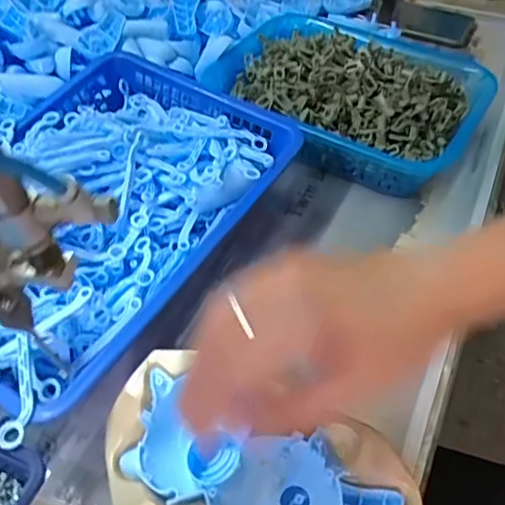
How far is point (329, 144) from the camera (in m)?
0.495
